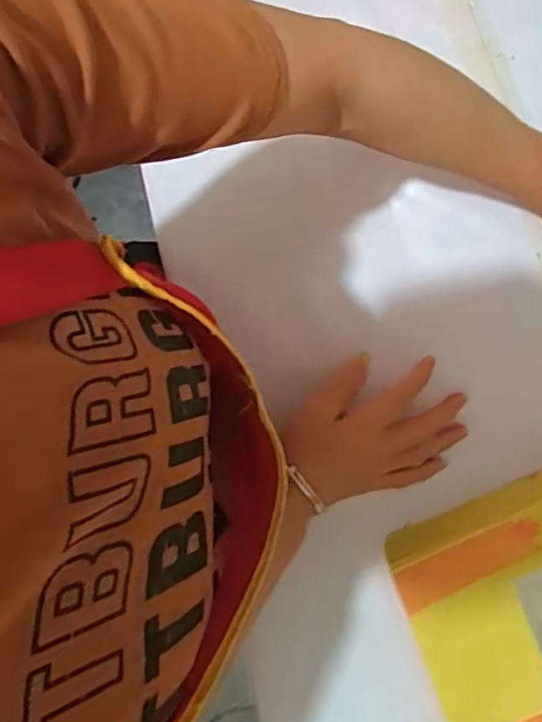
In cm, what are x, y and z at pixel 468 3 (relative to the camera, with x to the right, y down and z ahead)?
(17.4, -32.2, 42.2)

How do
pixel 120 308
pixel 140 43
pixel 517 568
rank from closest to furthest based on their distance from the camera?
pixel 140 43 → pixel 120 308 → pixel 517 568

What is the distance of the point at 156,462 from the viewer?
233 millimetres

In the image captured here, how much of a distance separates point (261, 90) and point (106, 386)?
0.434 feet

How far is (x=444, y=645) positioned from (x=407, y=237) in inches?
11.08

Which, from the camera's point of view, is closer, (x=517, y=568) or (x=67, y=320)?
(x=67, y=320)

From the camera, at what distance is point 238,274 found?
0.48 metres

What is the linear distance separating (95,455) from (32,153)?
102 mm

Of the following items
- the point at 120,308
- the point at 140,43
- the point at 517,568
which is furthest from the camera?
the point at 517,568

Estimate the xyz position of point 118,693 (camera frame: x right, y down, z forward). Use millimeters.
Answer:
(-42, 96, 235)

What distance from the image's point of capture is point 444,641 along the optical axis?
1.397 ft

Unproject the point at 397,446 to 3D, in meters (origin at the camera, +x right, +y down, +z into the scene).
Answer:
(0.096, 0.055, 0.436)

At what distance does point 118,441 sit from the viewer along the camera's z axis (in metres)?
0.22

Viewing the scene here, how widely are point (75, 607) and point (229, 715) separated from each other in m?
1.39

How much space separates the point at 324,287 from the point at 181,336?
0.24m

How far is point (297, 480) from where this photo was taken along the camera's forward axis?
1.382 feet

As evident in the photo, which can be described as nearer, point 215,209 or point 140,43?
point 140,43

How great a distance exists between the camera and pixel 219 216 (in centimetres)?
47.6

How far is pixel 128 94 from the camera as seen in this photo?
206 millimetres

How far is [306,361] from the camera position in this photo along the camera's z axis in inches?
19.13

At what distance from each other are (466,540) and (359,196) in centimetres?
26.6

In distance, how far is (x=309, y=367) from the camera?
486 mm
